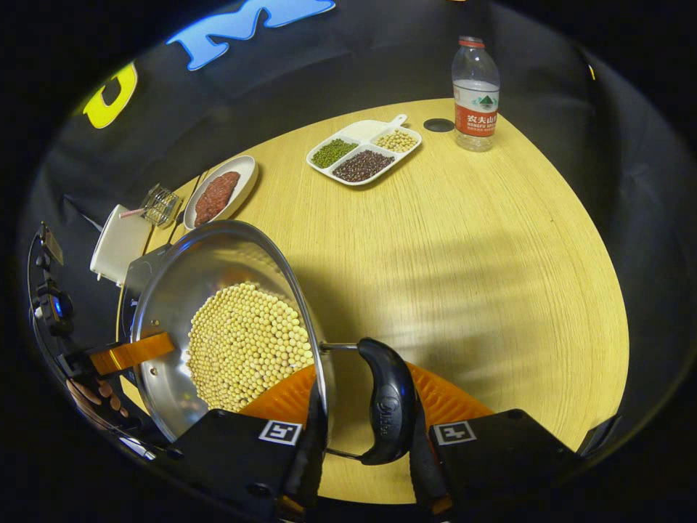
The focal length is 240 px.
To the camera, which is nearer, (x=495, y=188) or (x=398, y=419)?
(x=398, y=419)

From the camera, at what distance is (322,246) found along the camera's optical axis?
0.933 ft

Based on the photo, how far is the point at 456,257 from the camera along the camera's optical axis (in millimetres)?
221

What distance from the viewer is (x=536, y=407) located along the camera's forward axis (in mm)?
120

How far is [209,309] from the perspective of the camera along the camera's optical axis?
9.18 inches

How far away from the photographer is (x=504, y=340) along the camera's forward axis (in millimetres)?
167

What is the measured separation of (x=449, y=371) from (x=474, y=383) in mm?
28

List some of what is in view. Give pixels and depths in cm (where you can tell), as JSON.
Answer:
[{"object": "bottle", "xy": [475, 94]}, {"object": "table", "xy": [466, 247], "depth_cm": 22.2}]

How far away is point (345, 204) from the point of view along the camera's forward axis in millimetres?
305

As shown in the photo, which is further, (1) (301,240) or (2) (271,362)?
(1) (301,240)

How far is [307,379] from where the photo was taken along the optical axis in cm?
11.2

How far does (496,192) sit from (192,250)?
357mm

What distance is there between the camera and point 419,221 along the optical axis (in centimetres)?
25.5

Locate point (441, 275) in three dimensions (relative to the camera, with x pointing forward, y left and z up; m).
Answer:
(0.218, -0.092, -0.016)

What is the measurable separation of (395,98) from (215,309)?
22.86 inches

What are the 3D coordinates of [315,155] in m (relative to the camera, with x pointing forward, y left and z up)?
(0.367, 0.061, 0.209)

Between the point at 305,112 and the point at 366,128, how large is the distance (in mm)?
203

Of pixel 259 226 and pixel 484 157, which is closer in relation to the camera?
pixel 484 157
